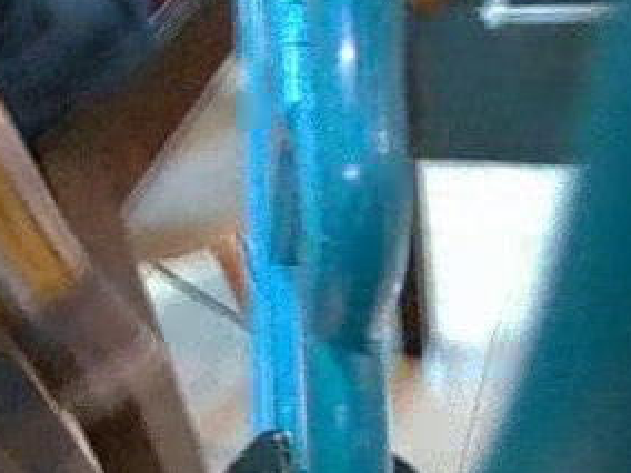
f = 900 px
[request] What's the straight distance from pixel (38, 245) over to pixel (381, 458)?
a. 27 centimeters b. 14 centimeters c. 4 centimeters d. 8 centimeters
[reply] a.
[request] Let me know the depth of pixel (38, 245).
a. 17 centimeters b. 31 centimeters c. 105 centimeters d. 57 centimeters
[reply] b.
[request] I'd like the distance from the camera to pixel (29, 354).
a. 23 centimeters b. 33 centimeters
[reply] b.
[request] At what distance from the camera does pixel (381, 458) appear?
a. 14 centimeters b. 7 centimeters
[reply] b.
[request] Is pixel (92, 127) in front of pixel (378, 252), as seen from the camera?
a. Yes b. No
[reply] b.
[request] From the camera, how far is pixel (352, 76)?
a. 10 centimeters b. 6 centimeters
[reply] b.
